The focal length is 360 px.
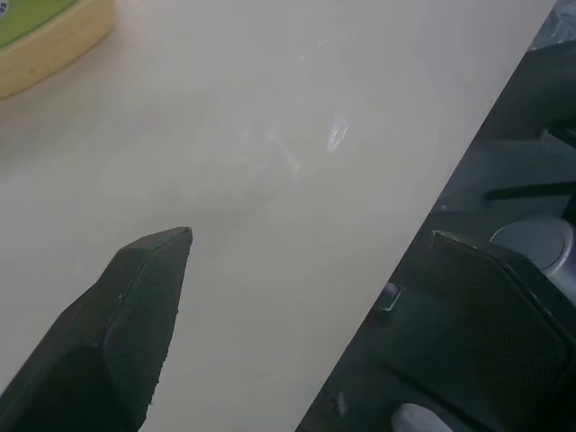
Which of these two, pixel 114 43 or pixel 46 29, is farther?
pixel 114 43

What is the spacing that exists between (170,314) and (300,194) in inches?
6.57

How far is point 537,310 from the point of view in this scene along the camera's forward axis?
0.063 meters

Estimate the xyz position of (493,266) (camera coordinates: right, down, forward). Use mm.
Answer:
(44, 11, 75)

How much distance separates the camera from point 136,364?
66 mm

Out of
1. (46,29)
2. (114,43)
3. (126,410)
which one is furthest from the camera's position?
(114,43)

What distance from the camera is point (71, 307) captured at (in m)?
0.066

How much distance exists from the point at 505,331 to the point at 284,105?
220 millimetres

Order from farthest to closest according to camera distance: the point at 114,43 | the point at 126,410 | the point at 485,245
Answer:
the point at 114,43
the point at 485,245
the point at 126,410

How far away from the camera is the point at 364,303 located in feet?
0.728

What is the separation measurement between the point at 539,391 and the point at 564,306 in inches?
0.63

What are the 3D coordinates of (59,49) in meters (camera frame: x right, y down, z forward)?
(-0.146, -0.107, 0.226)

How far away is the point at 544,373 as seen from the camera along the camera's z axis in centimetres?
6.2

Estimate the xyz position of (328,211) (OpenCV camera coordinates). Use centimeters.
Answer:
(2.8, -0.4, 23.8)

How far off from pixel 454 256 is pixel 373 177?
0.518 ft

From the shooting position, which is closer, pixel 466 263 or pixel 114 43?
pixel 466 263

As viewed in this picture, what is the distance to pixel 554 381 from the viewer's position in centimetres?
6.0

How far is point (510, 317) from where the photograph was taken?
6.8cm

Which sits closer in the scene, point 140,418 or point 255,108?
point 140,418

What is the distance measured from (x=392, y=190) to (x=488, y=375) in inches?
6.95

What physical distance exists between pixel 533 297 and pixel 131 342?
7.4 cm

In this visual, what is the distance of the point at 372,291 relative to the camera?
0.224 m

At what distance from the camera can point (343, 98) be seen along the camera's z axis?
25.9cm
